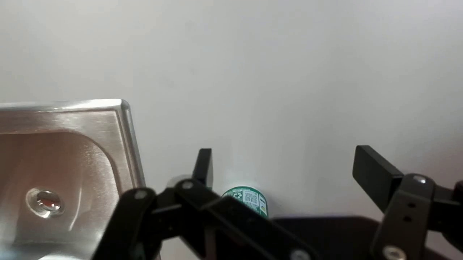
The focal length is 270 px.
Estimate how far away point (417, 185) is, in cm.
11.3
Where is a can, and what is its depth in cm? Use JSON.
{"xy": [253, 199], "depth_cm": 28.0}
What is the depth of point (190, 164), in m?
0.29
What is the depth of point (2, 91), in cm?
27.2
